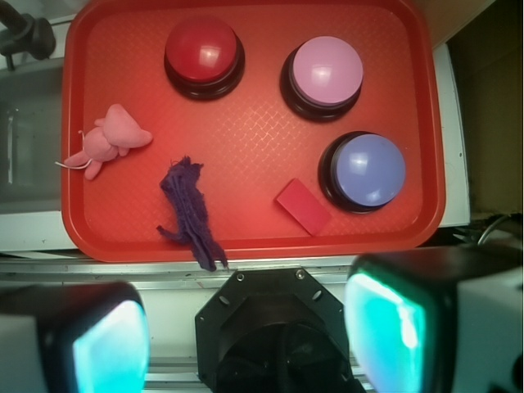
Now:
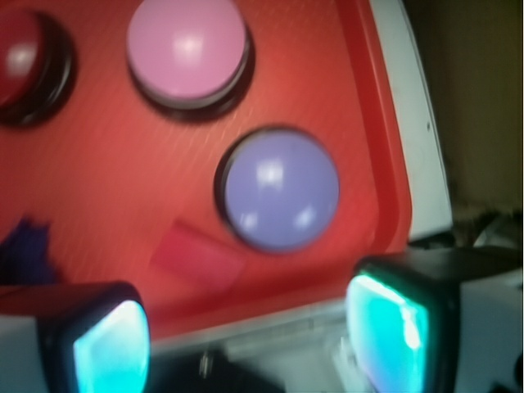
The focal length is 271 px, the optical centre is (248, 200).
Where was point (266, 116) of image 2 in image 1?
[359, 126]
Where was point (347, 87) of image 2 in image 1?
[412, 119]
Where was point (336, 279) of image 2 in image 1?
[389, 242]
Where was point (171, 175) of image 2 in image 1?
[292, 151]
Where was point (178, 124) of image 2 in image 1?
[303, 120]
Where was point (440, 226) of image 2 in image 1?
[461, 223]
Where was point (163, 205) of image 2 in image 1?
[283, 169]
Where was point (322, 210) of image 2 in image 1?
[393, 187]
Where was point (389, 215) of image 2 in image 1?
[429, 206]
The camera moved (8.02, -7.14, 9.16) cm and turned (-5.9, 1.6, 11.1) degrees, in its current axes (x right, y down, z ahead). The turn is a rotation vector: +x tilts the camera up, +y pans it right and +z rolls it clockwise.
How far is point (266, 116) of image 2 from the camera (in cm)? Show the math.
Same point in image 1: (359, 126)
Lens distortion: small
With the camera's turn undone = (359, 126) rotated by (5.9, -1.6, -11.1) degrees = (335, 76)
Parallax in x = 335 − 266 = 69 px
Pixels from centre = 335 − 248 = 87 px
Depth = (focal length × move right − pixels from centre × move ahead) ÷ parallax = (271 × 8.02 − 87 × 9.16) ÷ 69 = (2173.42 − 796.92) ÷ 69 = 1376.5 ÷ 69 = 19.9 cm
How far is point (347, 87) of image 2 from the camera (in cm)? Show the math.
Same point in image 1: (412, 119)
Lens distortion: too large to triangulate
Depth ≈ 19.6 cm
